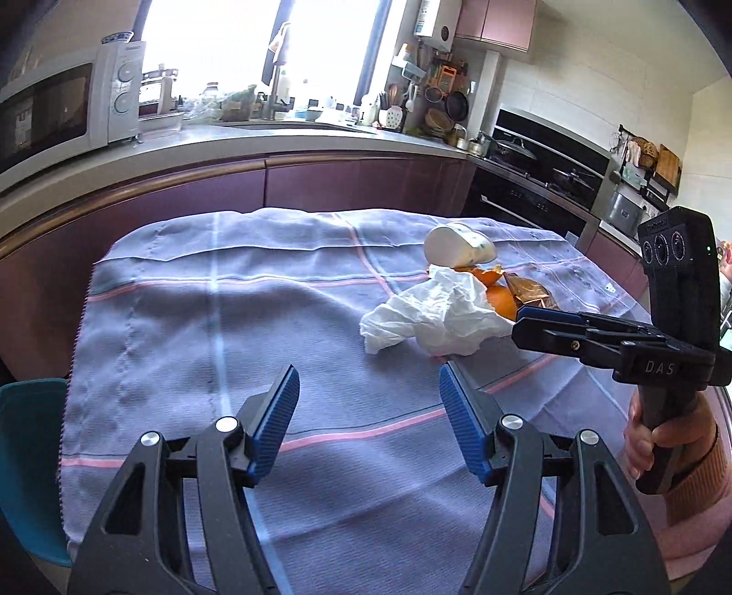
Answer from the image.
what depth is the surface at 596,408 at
That's 0.197 meters.

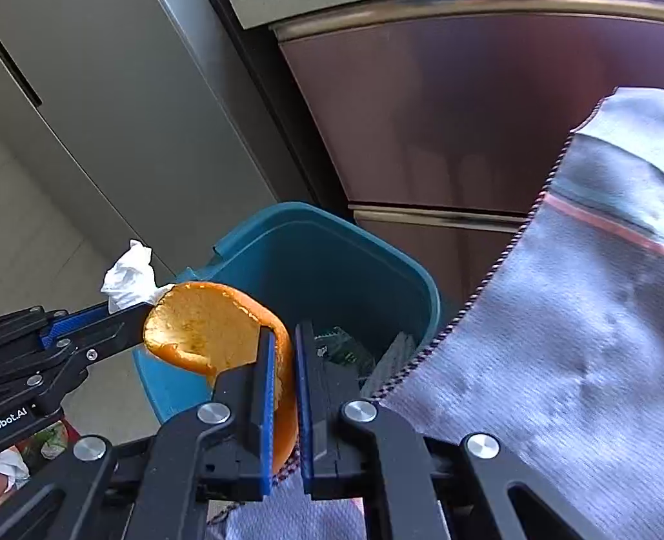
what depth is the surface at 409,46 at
That's 0.393 meters.

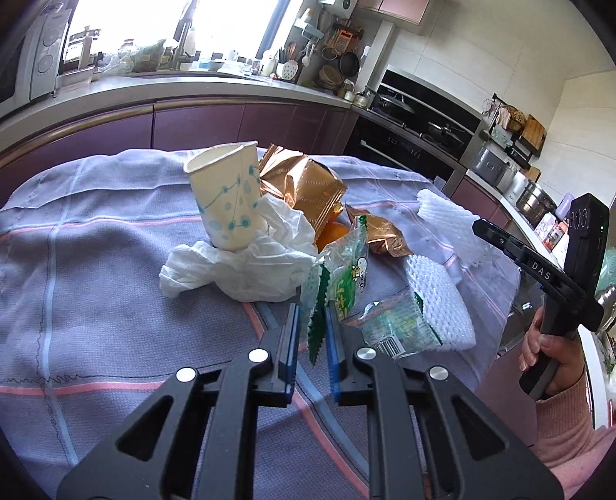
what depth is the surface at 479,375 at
That's 0.175 meters.

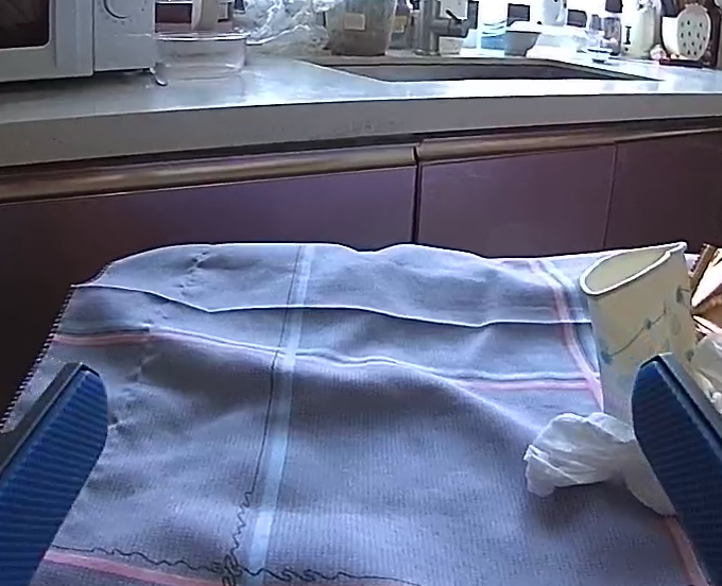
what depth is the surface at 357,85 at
That's 0.763 meters.

